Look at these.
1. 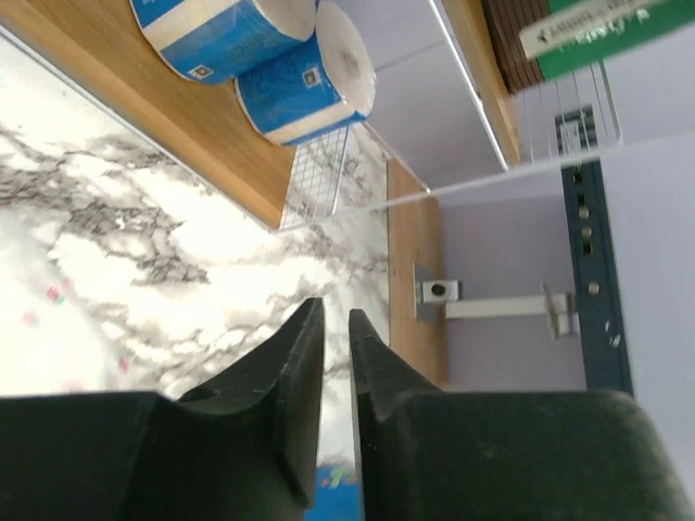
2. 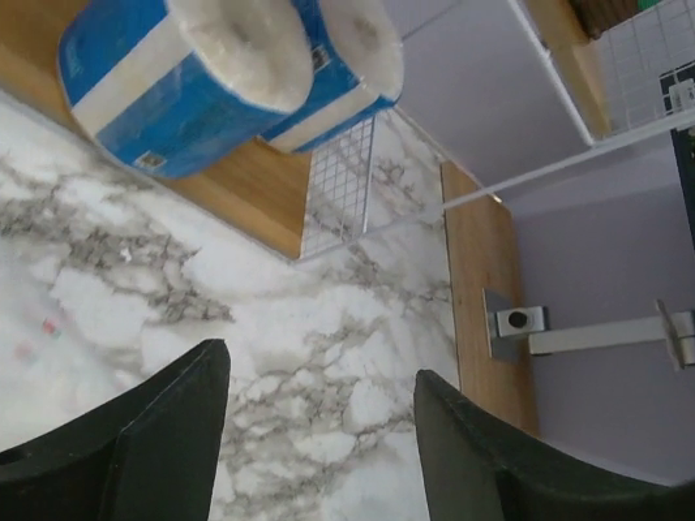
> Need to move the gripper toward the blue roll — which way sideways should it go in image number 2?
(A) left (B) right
(A)
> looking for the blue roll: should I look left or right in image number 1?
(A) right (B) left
(B)
